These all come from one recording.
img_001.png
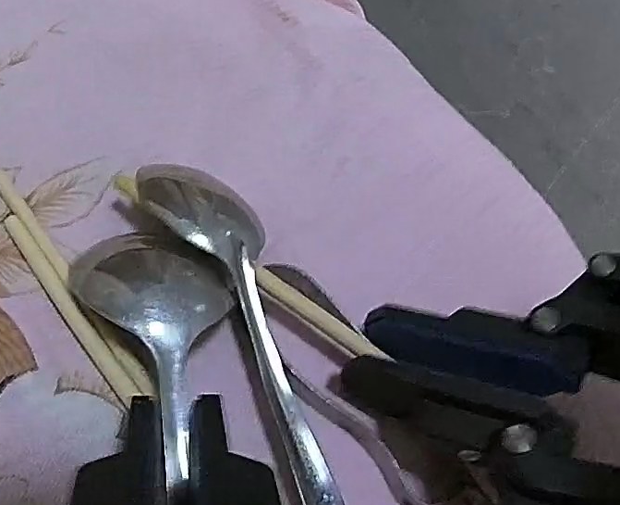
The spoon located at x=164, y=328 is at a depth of 5.2 inches.
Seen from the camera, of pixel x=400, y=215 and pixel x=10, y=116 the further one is pixel x=400, y=215.
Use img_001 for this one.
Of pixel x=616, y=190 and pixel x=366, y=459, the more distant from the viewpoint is pixel x=616, y=190.
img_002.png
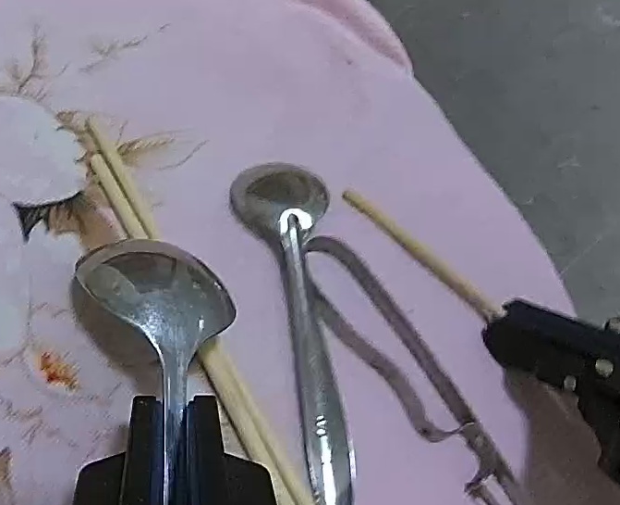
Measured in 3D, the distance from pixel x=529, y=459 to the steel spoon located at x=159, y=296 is 5.9 inches.
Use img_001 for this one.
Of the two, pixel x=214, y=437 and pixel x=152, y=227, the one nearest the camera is pixel x=214, y=437.
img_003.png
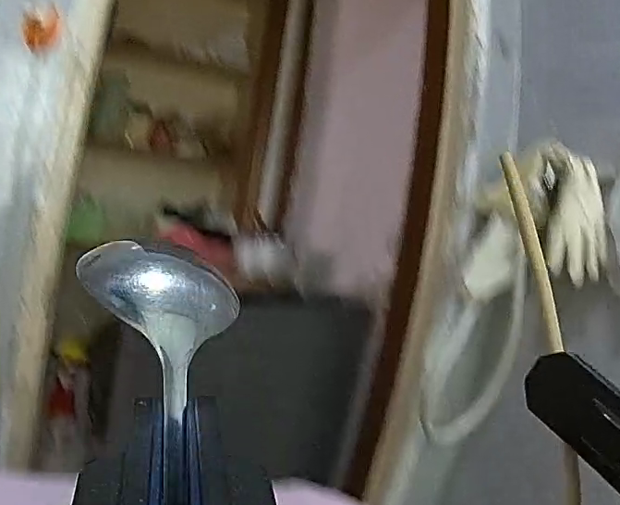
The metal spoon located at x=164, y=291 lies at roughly 5.6 inches from the camera.
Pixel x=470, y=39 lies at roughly 42.0 inches from the camera.
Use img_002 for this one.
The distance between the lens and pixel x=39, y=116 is 6.9 inches.
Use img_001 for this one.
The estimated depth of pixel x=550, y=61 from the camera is 27.0 inches.
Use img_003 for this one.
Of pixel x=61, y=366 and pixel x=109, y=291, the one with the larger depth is pixel x=61, y=366.
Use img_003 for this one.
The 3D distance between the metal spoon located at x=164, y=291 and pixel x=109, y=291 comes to 0.6 inches.
